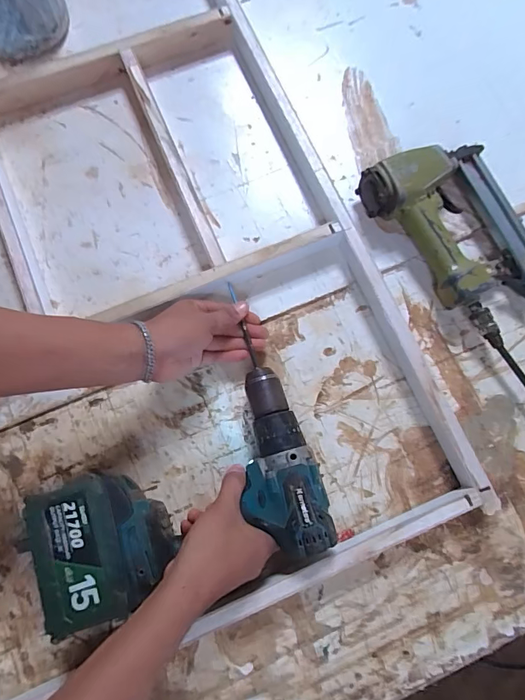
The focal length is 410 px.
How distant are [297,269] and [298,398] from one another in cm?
16.7

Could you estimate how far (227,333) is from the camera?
48.9 cm

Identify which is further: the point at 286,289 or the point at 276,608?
the point at 286,289

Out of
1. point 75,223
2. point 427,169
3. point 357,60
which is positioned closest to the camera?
point 427,169

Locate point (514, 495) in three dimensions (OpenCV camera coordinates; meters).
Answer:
(0.292, 0.169, 0.468)

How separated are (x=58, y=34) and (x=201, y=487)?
27.54 inches

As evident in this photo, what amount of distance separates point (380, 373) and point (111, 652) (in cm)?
38.5

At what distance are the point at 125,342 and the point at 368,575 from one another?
36.1 centimetres

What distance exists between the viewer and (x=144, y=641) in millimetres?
299

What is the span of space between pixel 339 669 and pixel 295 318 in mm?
394

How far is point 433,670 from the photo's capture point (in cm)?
41.6

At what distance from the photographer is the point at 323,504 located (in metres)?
0.409

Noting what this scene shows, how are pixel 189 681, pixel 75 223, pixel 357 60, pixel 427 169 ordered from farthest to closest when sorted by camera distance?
pixel 357 60 → pixel 75 223 → pixel 427 169 → pixel 189 681

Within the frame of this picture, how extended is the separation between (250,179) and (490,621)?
0.608 meters

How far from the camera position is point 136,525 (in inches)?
15.20

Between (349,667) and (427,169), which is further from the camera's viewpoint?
(427,169)

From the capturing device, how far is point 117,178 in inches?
22.51

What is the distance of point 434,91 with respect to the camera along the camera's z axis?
61.0 cm

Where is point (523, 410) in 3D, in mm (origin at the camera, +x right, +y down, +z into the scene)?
(315, 74, 494)

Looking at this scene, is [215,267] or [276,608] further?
[215,267]

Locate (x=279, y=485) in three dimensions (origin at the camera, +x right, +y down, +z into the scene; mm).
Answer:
(17, 137, 407)

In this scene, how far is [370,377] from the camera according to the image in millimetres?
503

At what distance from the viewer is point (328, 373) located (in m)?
0.504
